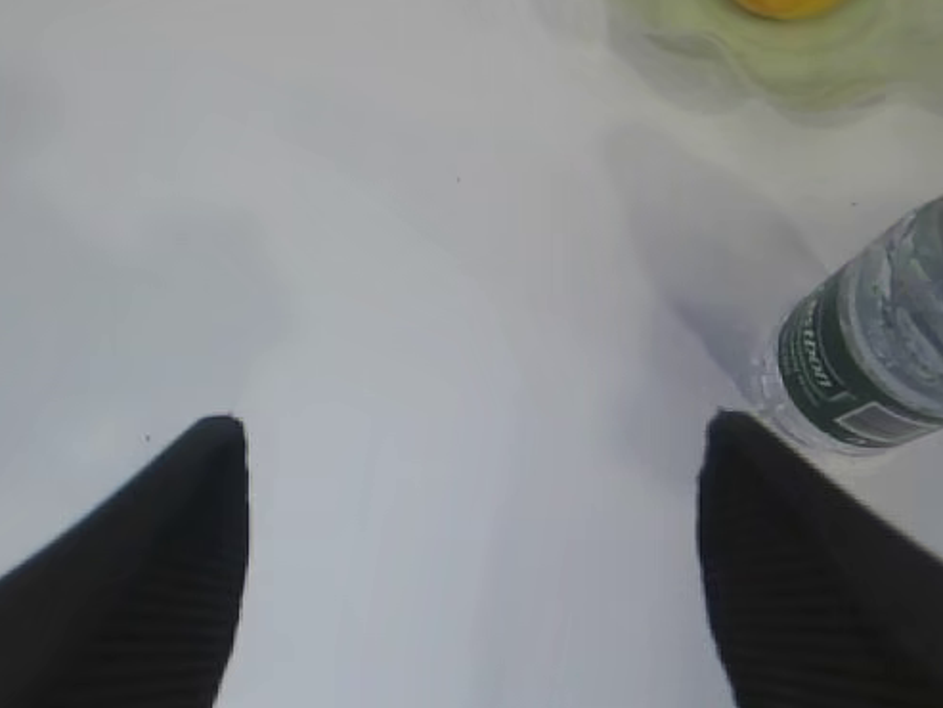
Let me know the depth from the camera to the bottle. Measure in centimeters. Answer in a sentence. From the viewpoint of this photo, the bottle is 24.9 cm away.
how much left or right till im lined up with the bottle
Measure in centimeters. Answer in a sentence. Relative to the jaws, the side-to-side position of the bottle is 12.3 cm right.
